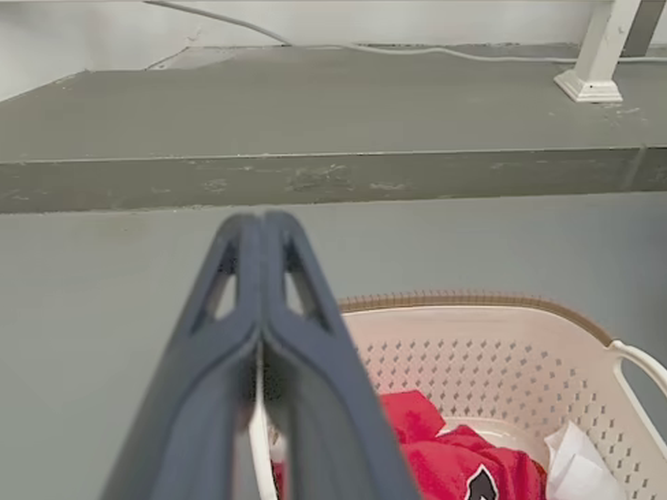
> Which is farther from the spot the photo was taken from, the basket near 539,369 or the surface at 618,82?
The surface at 618,82
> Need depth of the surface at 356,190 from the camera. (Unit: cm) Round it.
About 87 centimeters
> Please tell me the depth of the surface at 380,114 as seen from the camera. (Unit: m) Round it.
About 0.92 meters
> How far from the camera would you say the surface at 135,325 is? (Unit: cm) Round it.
About 68 centimeters
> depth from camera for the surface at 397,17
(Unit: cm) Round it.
About 110 centimeters
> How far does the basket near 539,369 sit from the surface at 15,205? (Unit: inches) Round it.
About 24 inches
